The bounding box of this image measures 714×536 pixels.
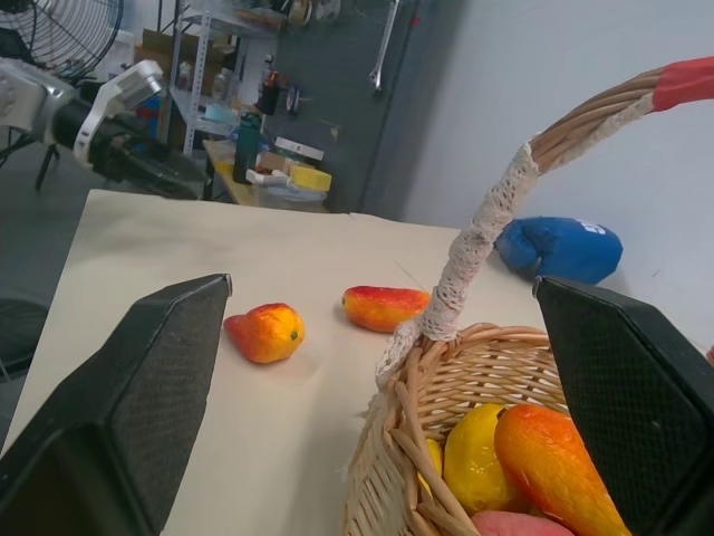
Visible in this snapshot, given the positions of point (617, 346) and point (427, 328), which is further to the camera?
point (427, 328)

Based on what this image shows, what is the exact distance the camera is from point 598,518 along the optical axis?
0.619 feet

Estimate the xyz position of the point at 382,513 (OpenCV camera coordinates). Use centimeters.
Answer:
(1.2, 10.2, 18.0)

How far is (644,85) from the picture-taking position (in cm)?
16.2

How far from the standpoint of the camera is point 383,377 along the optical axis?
0.216 m

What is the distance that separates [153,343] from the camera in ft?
0.211

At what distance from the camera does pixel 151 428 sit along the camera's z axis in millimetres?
62

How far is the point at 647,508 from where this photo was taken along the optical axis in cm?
6.4

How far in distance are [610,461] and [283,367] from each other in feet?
0.995

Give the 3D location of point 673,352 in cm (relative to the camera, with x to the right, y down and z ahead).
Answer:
(4.7, 1.3, 6.4)

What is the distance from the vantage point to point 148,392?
2.44 inches

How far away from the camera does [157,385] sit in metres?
0.065

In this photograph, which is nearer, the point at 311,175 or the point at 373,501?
the point at 373,501

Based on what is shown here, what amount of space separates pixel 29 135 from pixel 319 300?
0.309 metres

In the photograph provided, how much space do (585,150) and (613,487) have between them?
0.477 ft

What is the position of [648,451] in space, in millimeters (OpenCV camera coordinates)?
(43, 28, 64)

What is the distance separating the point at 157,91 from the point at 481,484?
16.46 inches

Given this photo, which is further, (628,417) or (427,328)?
(427,328)

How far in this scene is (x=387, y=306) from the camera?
1.396 feet

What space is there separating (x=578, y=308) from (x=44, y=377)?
0.323 meters

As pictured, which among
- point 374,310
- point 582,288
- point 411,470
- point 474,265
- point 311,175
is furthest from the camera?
point 311,175

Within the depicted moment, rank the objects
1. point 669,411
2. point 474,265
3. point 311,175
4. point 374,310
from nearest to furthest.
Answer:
point 669,411
point 474,265
point 374,310
point 311,175

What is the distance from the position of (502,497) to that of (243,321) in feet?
0.700
